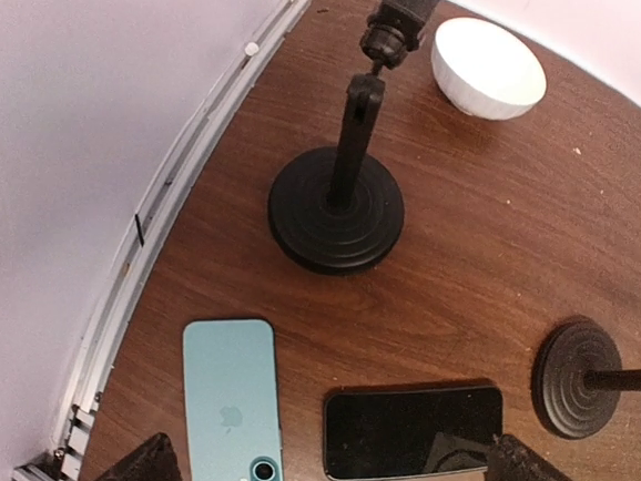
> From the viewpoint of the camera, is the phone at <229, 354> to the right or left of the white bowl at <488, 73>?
Left
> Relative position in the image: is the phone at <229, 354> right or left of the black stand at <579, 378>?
Left
